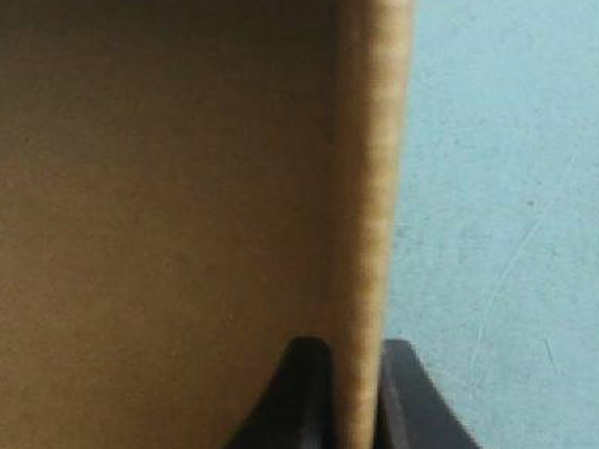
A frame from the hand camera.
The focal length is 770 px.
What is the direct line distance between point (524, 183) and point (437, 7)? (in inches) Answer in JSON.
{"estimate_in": 3.3}

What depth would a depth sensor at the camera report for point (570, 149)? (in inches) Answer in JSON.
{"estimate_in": 11.7}

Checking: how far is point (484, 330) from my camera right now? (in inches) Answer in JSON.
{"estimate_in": 10.8}

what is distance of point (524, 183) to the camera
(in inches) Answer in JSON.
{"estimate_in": 11.5}

